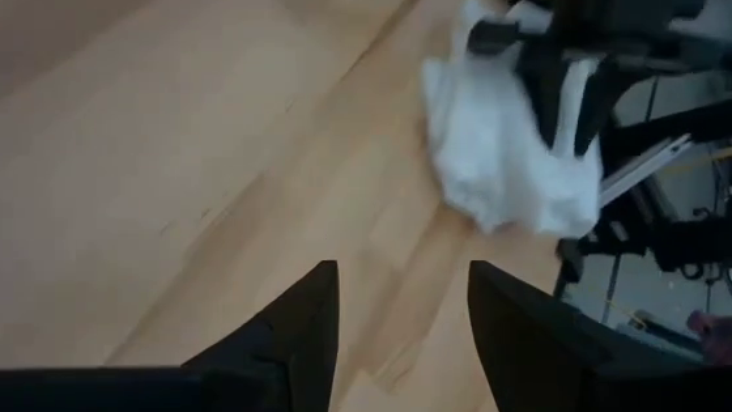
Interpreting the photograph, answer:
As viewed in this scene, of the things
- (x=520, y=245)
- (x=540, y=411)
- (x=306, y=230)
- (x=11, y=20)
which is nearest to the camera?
(x=540, y=411)

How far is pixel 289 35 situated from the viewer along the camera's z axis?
0.297 m

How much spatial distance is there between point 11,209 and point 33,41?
0.271ft

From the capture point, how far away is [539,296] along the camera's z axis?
0.267ft

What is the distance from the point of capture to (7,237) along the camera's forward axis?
19.0 centimetres

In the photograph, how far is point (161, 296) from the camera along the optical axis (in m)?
0.226

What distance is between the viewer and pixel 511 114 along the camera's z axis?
1.193 ft

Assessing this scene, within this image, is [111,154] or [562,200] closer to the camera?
[111,154]

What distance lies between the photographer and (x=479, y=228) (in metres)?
0.402

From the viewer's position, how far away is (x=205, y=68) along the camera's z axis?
0.844ft

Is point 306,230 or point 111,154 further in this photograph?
point 306,230

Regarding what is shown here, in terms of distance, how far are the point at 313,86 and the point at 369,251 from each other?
127 millimetres

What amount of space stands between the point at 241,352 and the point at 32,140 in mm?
204

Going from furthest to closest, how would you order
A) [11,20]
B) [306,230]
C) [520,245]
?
[520,245], [306,230], [11,20]

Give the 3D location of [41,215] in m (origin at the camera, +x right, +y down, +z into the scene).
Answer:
(-0.152, 0.004, 0.198)

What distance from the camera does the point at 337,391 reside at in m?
0.284

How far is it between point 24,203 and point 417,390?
0.279m

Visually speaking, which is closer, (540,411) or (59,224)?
(540,411)

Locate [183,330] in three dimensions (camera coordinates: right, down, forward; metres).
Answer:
(-0.099, 0.068, 0.230)

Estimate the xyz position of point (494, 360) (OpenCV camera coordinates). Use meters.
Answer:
(0.027, 0.032, 0.087)

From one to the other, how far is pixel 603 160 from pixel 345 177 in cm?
43.5

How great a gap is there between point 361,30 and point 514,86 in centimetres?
14.0

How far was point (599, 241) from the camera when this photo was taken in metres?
0.706
